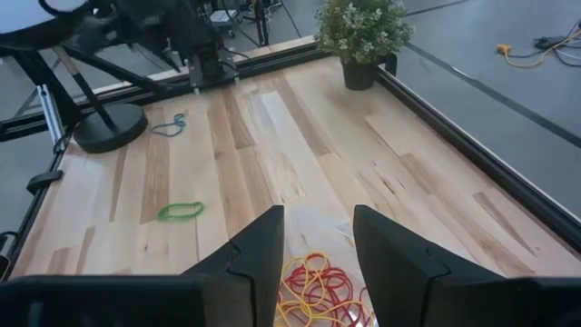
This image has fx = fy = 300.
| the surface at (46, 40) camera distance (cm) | 49.0 |
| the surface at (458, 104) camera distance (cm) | 204.3 |
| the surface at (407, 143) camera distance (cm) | 52.9 |
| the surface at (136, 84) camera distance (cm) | 73.0 |
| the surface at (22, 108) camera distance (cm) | 261.5 |
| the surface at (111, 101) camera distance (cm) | 76.7 |
